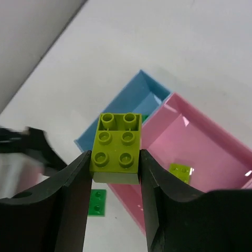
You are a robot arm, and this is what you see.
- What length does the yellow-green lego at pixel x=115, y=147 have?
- approximately 1.9 inches
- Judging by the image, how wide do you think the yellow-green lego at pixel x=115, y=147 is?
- approximately 1.2 inches
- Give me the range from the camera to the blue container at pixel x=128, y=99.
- approximately 14.3 inches
